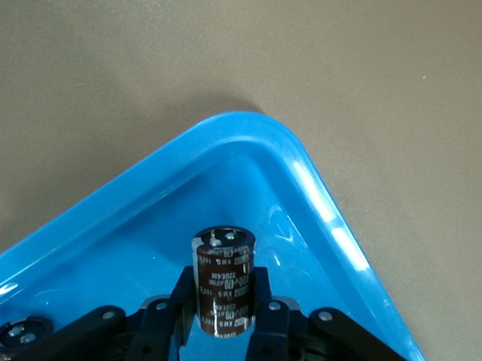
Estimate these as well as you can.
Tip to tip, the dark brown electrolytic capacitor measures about 2.0 inches.
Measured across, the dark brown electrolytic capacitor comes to 1.0 inches.
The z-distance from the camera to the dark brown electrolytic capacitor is 5.0 inches.
